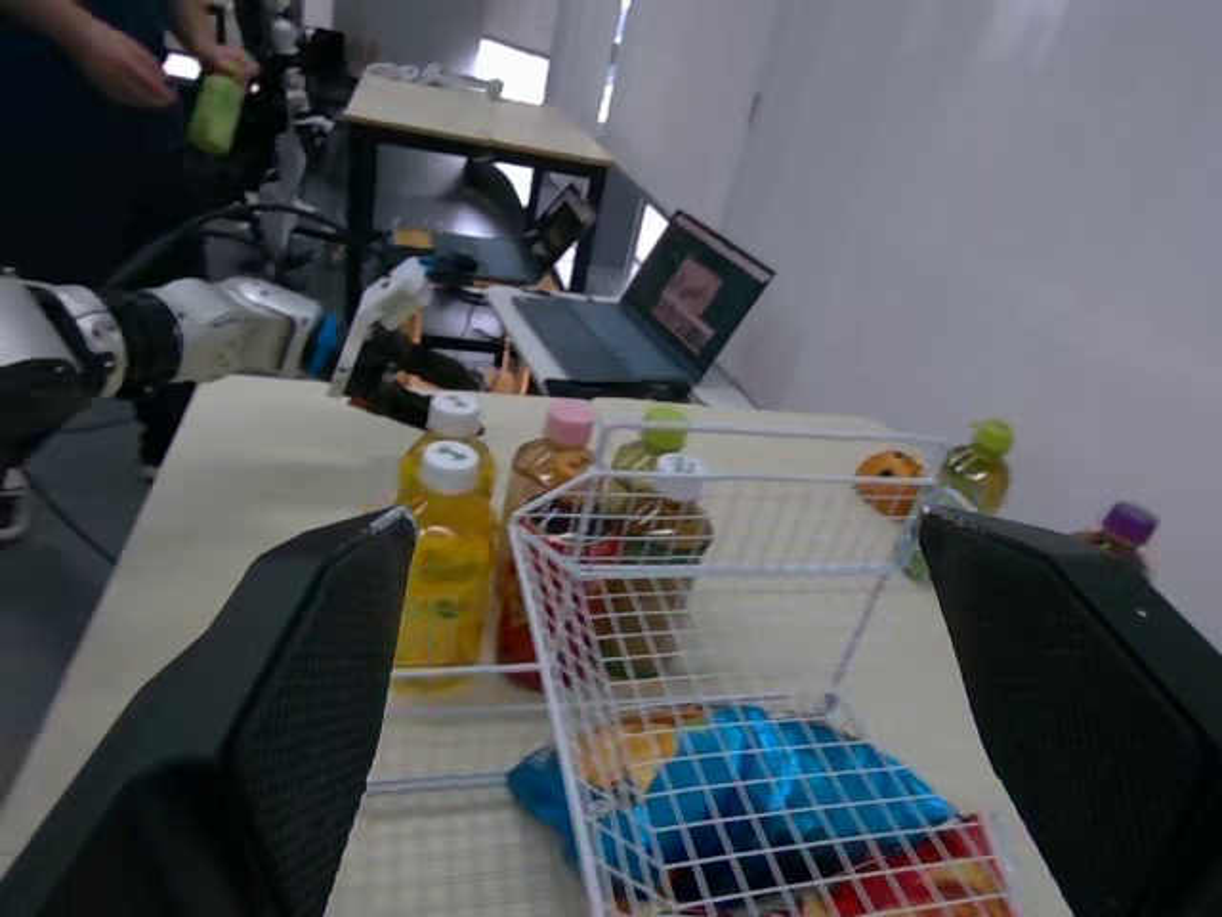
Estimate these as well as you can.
**In the real world, how wide is the white cap at (447, 463)? Use metres.**
0.029

**I'd like the distance from the camera to the white cap at (447, 463). Use metres.**
0.390

**dist the white cap at (447, 463) to the yellow bottle at (447, 600)? Use metres.**
0.081

